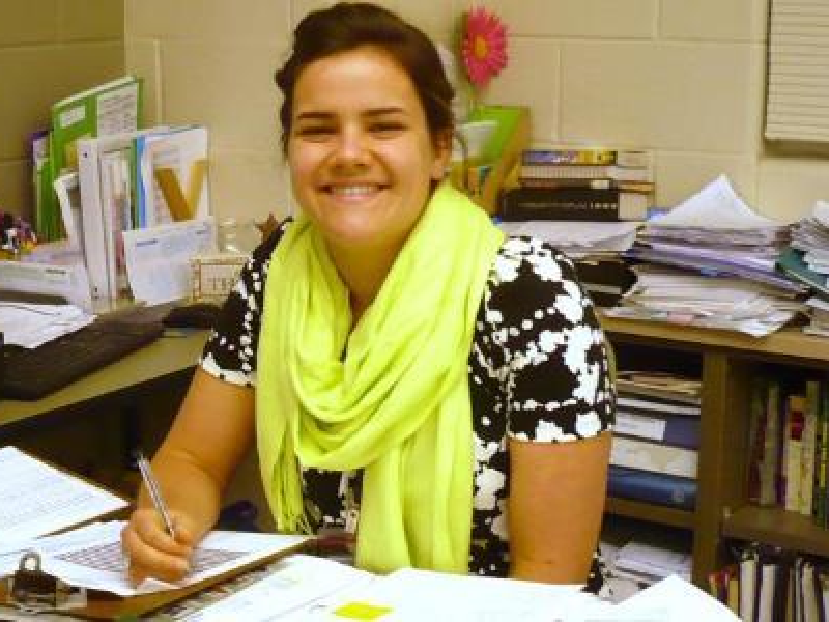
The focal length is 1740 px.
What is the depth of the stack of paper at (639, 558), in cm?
302.3
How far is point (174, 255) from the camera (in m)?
3.277
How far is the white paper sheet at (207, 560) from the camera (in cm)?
184.3
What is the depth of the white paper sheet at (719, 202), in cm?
296.7
